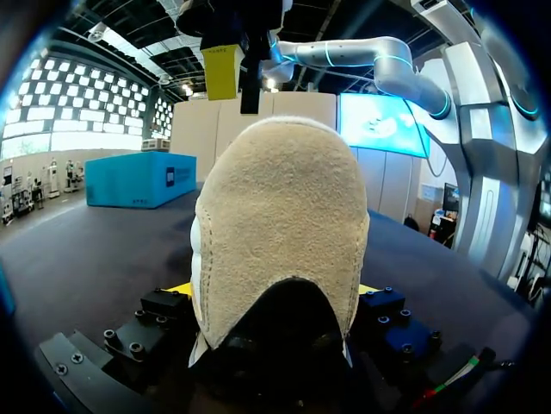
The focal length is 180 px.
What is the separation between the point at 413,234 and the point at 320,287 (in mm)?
413

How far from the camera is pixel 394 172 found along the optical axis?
214.4 centimetres

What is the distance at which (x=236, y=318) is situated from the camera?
0.172 ft

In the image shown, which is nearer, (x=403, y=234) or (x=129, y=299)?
(x=129, y=299)

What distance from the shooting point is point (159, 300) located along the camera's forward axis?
0.060 m

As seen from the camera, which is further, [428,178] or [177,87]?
[177,87]

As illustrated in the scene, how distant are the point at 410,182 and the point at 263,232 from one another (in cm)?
217.0

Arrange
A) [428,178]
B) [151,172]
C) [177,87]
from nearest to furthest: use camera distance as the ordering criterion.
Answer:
[151,172] → [428,178] → [177,87]

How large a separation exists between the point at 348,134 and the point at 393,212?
1385mm

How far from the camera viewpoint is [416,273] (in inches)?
6.82

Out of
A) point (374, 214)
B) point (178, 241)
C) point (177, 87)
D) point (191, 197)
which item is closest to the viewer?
point (178, 241)

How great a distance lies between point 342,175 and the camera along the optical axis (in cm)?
5.7

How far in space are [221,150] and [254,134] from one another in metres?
2.498

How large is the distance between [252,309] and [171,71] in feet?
20.759

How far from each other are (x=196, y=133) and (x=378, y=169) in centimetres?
262.4

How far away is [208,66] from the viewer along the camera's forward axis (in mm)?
84

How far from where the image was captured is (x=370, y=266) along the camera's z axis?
20.1cm

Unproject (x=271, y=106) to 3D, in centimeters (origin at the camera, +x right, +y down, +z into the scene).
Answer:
(-2.9, -134.1, 206.4)

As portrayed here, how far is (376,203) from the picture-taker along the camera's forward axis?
2.308 m

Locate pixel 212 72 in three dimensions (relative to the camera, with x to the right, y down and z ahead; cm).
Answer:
(-4.0, -9.0, 8.8)

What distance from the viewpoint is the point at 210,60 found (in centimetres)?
8.0

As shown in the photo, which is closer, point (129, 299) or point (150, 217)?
point (129, 299)

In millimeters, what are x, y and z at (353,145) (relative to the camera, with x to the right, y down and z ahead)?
(872, -723, 1773)
